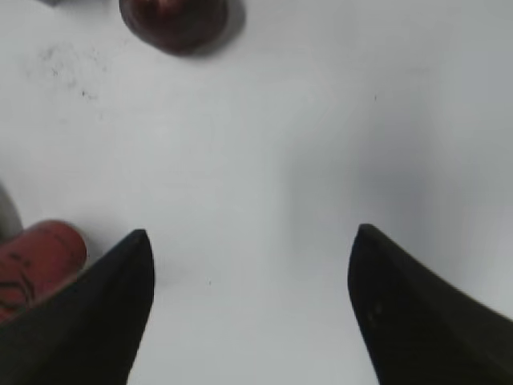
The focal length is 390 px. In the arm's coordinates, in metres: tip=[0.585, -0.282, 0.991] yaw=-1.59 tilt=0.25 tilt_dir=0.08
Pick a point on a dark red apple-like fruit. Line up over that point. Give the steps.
Dark red apple-like fruit: at (175, 26)
Spot straight below the gripper: (255, 164)
Gap right in the image ≈ -0.048 m
Gap up in the image ≈ 0.094 m
Image right, in the arm's axes = (cos(yaw), sin(yaw)) = (cos(-1.59), sin(-1.59)) = (-0.019, -1.000)
Image up, in the arm's axes = (-sin(yaw), cos(yaw)) = (1.000, -0.019)
Move = gap right × image right + gap up × image up = -0.048 × (-0.019, -1.000) + 0.094 × (1.000, -0.019) = (0.095, 0.046) m
New position = tip + move = (0.585, -0.282) + (0.095, 0.046) = (0.680, -0.236) m
Distance to move = √(0.095² + 0.046²) = 0.106 m
Already lined up (within 0.02 m)? 0.106 ≥ 0.02, so no
